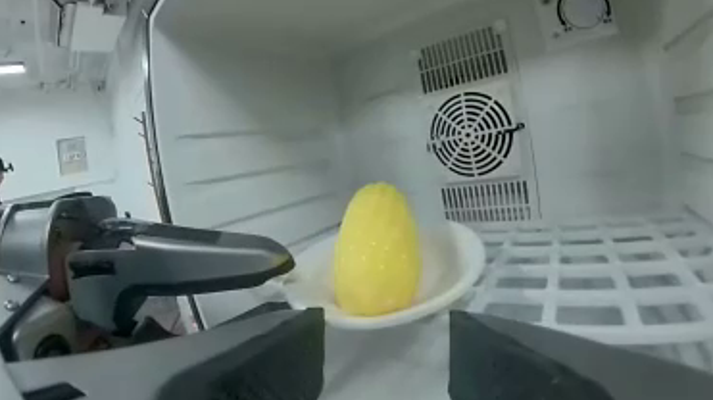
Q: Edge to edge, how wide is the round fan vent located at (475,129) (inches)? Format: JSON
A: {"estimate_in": 3.2}
